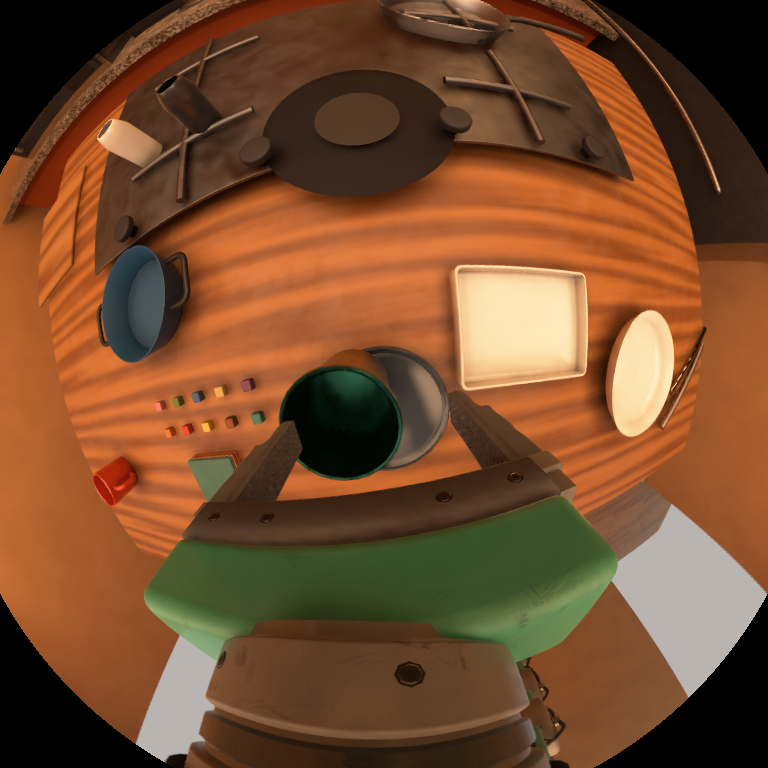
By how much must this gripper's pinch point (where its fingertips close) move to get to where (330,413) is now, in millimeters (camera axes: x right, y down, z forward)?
(-58, 9, 137)

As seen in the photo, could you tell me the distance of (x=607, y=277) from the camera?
1.047 ft

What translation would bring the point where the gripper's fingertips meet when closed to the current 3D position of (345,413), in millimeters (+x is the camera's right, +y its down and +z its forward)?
(-43, 11, 160)

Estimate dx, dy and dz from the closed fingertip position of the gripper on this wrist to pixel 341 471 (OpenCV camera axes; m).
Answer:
(-0.030, 0.050, 0.040)

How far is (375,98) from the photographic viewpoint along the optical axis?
0.20m

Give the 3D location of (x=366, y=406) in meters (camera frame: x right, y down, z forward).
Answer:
(-0.023, 0.029, 0.342)

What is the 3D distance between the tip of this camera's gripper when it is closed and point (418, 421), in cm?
19.2

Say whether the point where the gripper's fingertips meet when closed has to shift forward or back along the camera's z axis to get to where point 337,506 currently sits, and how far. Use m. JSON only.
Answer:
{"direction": "back", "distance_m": 0.116}

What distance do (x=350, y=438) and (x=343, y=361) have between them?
8.9 cm

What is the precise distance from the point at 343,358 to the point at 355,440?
3.41 inches

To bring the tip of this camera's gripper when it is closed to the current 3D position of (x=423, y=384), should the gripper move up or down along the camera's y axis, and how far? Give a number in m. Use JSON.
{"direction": "up", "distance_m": 0.027}

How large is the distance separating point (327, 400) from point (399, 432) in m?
0.16

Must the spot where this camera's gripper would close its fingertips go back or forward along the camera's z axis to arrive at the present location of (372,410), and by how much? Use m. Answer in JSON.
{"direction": "forward", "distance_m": 0.156}

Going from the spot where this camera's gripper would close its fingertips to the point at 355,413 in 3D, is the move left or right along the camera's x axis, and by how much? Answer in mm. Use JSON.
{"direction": "left", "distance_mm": 29}

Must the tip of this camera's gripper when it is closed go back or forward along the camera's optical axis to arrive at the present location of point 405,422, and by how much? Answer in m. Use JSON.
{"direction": "forward", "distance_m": 0.181}

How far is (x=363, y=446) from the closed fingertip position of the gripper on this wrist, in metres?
0.08

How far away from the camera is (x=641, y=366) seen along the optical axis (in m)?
0.35

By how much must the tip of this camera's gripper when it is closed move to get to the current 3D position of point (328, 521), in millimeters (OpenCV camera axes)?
(-6, 8, -122)

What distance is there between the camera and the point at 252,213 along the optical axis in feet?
0.94

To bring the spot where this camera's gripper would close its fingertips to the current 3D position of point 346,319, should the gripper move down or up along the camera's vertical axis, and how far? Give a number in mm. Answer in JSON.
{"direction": "up", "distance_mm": 111}
